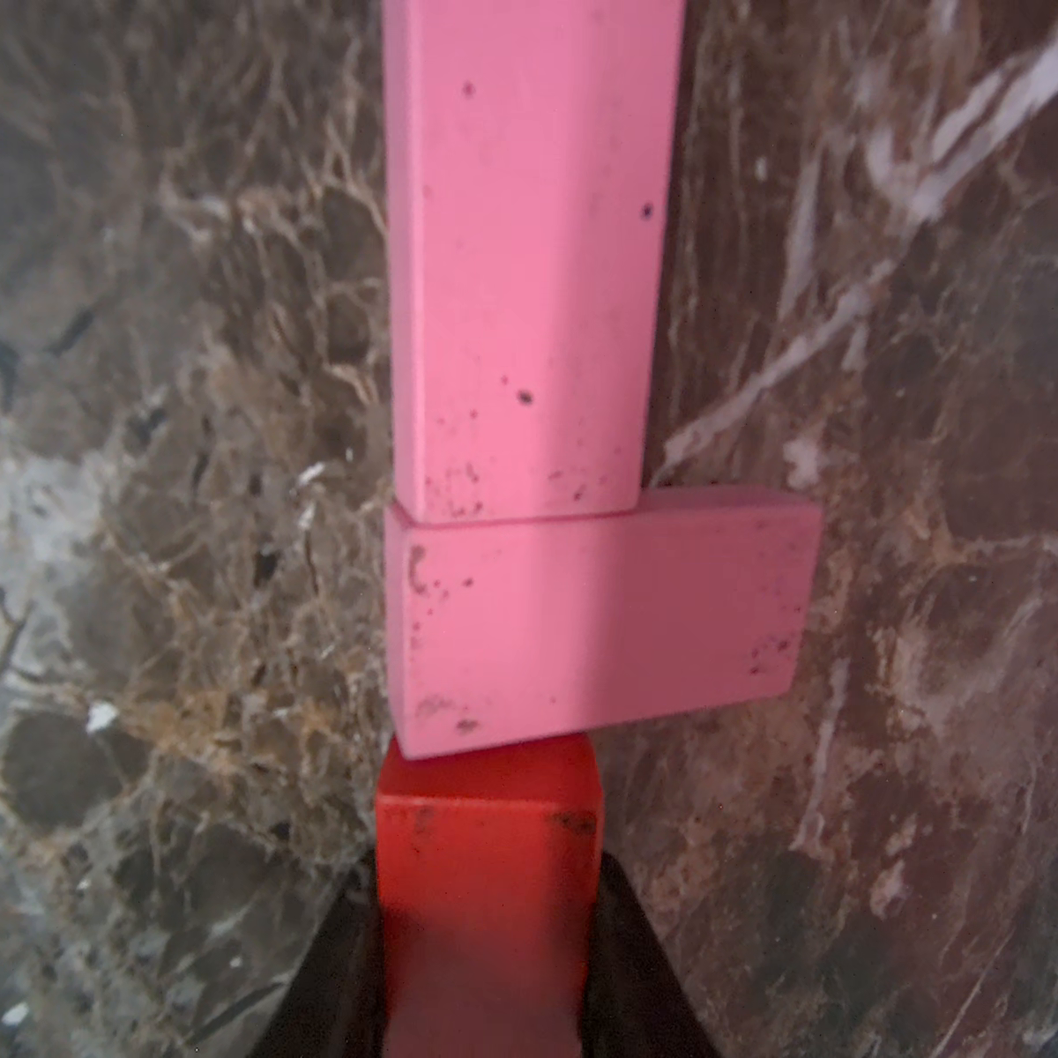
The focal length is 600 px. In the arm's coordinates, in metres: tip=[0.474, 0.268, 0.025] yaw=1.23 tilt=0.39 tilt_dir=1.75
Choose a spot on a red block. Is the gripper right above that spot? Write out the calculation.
Red block: at (489, 823)
Where the gripper would land: (479, 882)
Offset right in the image ≈ -0.004 m
Offset up in the image ≈ 0.023 m
Image right, in the arm's axes = (cos(yaw), sin(yaw)) = (cos(1.23), sin(1.23)) = (0.334, 0.942)
Image up, in the arm's axes = (-sin(yaw), cos(yaw)) = (-0.942, 0.334)
Move = offset right × image right + offset up × image up = -0.004 × (0.334, 0.942) + 0.023 × (-0.942, 0.334) = (-0.023, 0.004) m
Target = tip + move = (0.474, 0.268) + (-0.023, 0.004) = (0.451, 0.272) m
Length of the move = √((-0.023)² + 0.004²) = 0.023 m
Lined up (within 0.02 m)? 0.023 ≥ 0.02, so no
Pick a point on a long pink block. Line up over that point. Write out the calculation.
Long pink block: at (536, 256)
Where the gripper would land: (479, 882)
Offset right in the image ≈ 0.003 m
Offset up in the image ≈ 0.085 m
Image right, in the arm's axes = (cos(yaw), sin(yaw)) = (cos(1.23), sin(1.23)) = (0.334, 0.942)
Image up, in the arm's axes = (-sin(yaw), cos(yaw)) = (-0.942, 0.334)
Move = offset right × image right + offset up × image up = 0.003 × (0.334, 0.942) + 0.085 × (-0.942, 0.334) = (-0.079, 0.031) m
Target = tip + move = (0.474, 0.268) + (-0.079, 0.031) = (0.395, 0.299) m
Length of the move = √((-0.079)² + 0.031²) = 0.085 m
Lined up to begin with (within 0.02 m)? 0.085 ≥ 0.02, so no
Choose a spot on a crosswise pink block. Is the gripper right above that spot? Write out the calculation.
Crosswise pink block: at (599, 623)
Where the gripper would land: (479, 882)
Offset right in the image ≈ 0.013 m
Offset up in the image ≈ 0.043 m
Image right, in the arm's axes = (cos(yaw), sin(yaw)) = (cos(1.23), sin(1.23)) = (0.334, 0.942)
Image up, in the arm's axes = (-sin(yaw), cos(yaw)) = (-0.942, 0.334)
Move = offset right × image right + offset up × image up = 0.013 × (0.334, 0.942) + 0.043 × (-0.942, 0.334) = (-0.036, 0.027) m
Target = tip + move = (0.474, 0.268) + (-0.036, 0.027) = (0.438, 0.295) m
Length of the move = √((-0.036)² + 0.027²) = 0.045 m
Lined up (within 0.02 m)? 0.045 ≥ 0.02, so no
